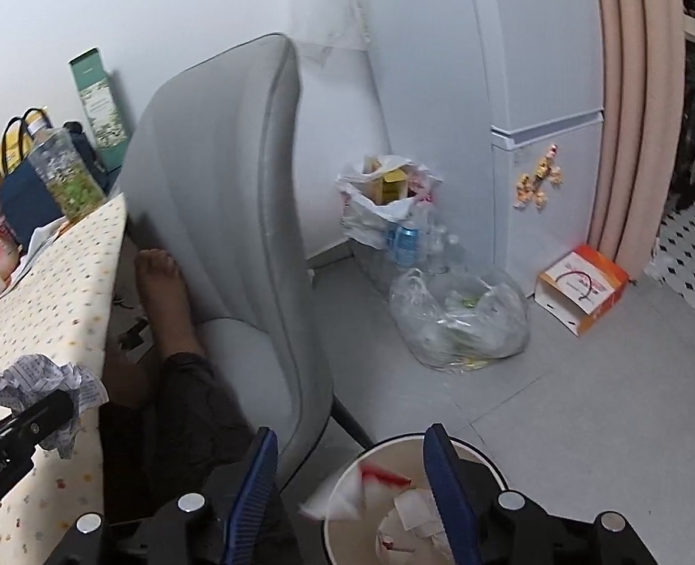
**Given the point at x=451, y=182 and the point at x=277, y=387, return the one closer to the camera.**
The point at x=277, y=387

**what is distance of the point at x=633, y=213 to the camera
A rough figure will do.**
About 83 cm

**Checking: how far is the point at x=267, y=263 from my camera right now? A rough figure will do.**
About 34 cm

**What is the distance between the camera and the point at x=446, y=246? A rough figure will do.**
About 104 cm

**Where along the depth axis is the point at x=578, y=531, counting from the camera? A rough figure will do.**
About 5 cm

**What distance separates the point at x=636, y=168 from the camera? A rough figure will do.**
About 76 cm

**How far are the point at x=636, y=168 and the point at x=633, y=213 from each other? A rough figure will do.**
About 14 cm

